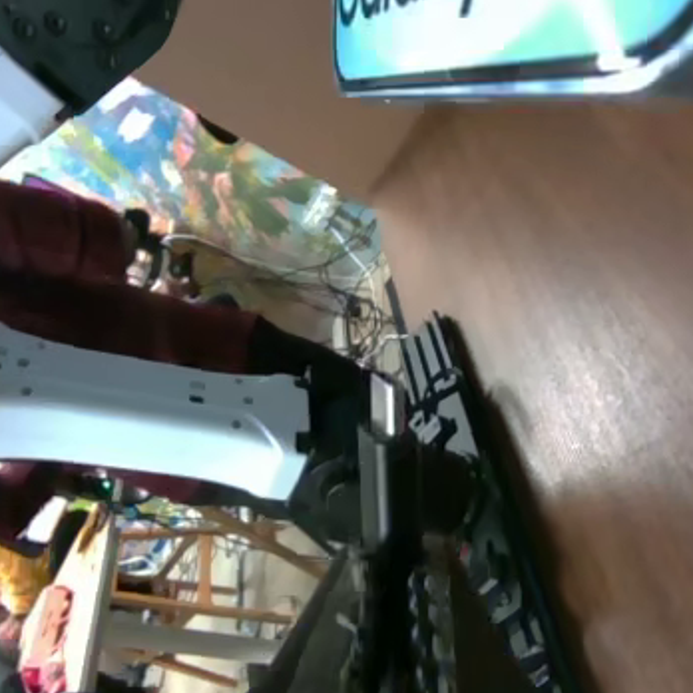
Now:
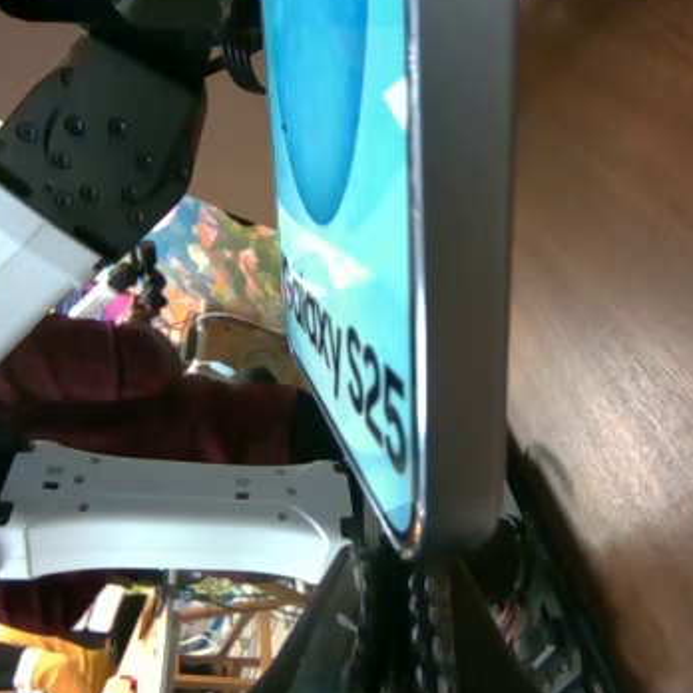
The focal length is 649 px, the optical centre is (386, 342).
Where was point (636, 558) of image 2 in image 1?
[587, 502]
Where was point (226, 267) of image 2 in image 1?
[198, 189]
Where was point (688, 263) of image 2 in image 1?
[677, 215]
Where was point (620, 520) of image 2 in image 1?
[575, 465]
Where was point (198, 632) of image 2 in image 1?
[138, 553]
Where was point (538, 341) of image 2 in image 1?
[513, 280]
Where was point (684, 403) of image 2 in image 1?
[654, 353]
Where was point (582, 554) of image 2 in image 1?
[534, 495]
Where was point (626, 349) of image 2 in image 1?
[602, 295]
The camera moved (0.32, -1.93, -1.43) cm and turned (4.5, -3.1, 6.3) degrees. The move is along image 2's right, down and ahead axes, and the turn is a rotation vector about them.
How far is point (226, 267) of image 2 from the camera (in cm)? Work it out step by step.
Match in image 1: (198, 189)
Lens distortion: small
Without the rotation = (198, 189) rotated by (-4.5, 3.1, -6.3) degrees = (225, 263)
Parallax in y = 263 - 267 = -4 px, too small to triangulate
Estimated depth ~ 268.0 cm
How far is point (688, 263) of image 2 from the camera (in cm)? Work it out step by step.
Match in image 1: (677, 215)
Lens distortion: small
Without the rotation = (677, 215) rotated by (-4.5, 3.1, -6.3) degrees = (702, 231)
Parallax in y = 231 - 263 = -32 px
Pixels from centre = 231 - 342 = -111 px
Depth = (focal length * move down - pixels from centre * move ahead) / parallax = (649 * (-1.93) - (-111) * (-1.43)) / (-32) = (-1252.57 - 158.73) / (-32) = -1411.3 / (-32) = 44.1 cm
